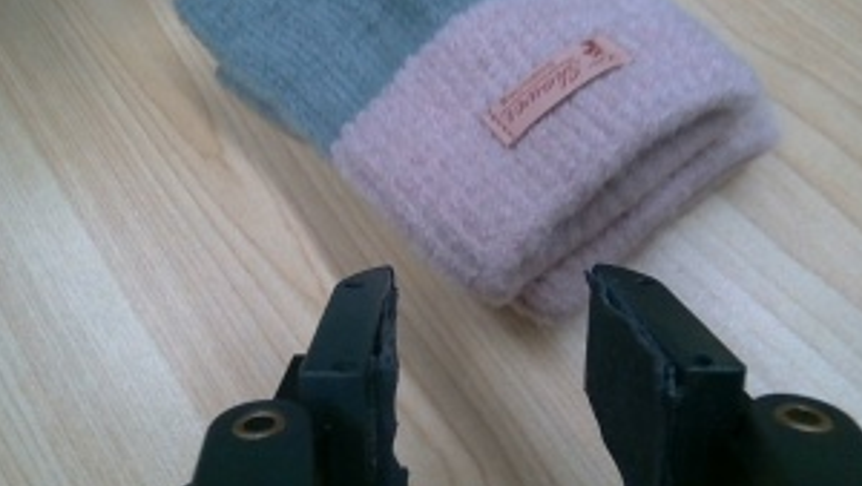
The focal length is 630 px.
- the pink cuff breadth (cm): 7.7
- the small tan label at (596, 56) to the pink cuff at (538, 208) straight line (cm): 3.6
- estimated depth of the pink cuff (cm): 12.5
